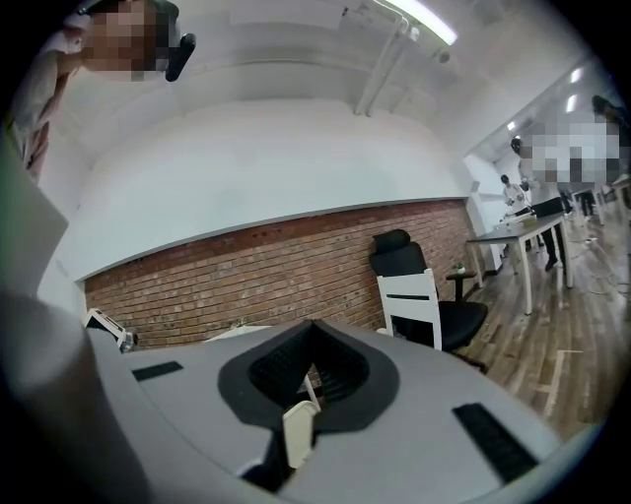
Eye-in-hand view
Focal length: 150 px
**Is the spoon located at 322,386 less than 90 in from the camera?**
I can't see the spoon here.

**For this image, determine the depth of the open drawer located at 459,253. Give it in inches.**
I can't see the open drawer here.

